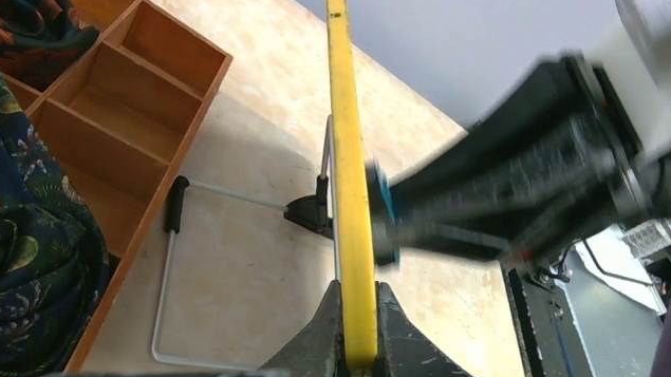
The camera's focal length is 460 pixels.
Measure how far the wooden compartment tray at (117, 113) is from the gripper's fingertips. Roughly is fine. Answer in a sentence.

Distance is 309 mm.

How far from the tips of my gripper is the dark patterned cloth at (5, 261)? Roughly is fine. Answer in a sentence.

I'd put it at 163 mm.

